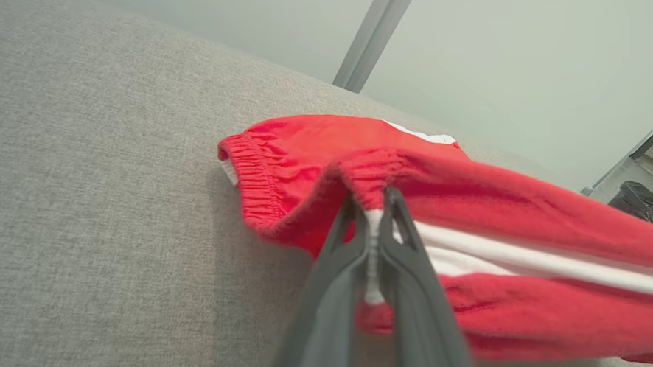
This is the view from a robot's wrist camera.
As for the fabric at pixel column 516, row 242 and the spot at column 169, row 191, the farther away is the spot at column 169, row 191.
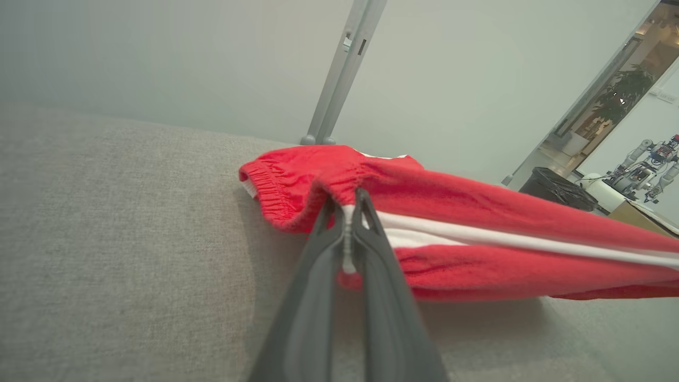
As for the spot at column 602, row 28 and the black bin at pixel column 557, row 188, the farther away is the black bin at pixel column 557, row 188.
